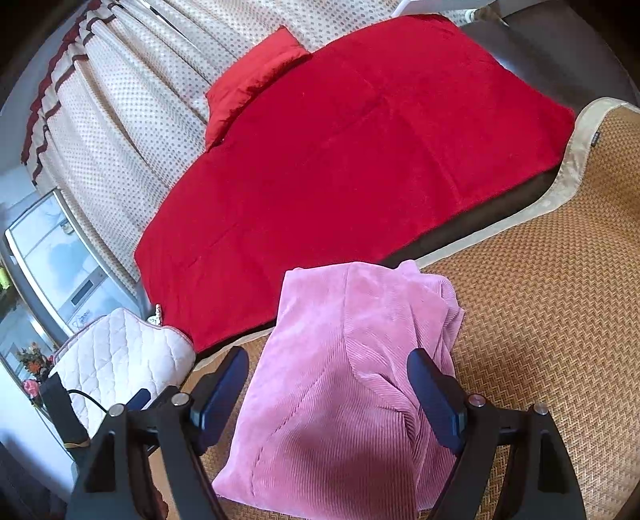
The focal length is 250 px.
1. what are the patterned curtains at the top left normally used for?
They are normally used to cover a window for privacy and to block light.
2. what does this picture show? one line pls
A gripper's view of a pink ribbed cloth on a woven mat, with a big red cloth and patterned curtains behind it.
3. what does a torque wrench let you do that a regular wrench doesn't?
It lets you tighten a bolt to a specific torque.
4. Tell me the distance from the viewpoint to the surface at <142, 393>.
Roughly 22.4 cm.
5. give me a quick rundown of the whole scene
A folded pink ribbed cloth lies on a tan woven mat, with two dark gripper jaws at the bottom of the frame. Behind it is a dark surface draped with a large red cloth, with a smaller red piece beside it. Patterned curtains, a white quilted item and some flowers are over on the left.
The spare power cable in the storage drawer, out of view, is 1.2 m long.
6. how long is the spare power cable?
1.2 m
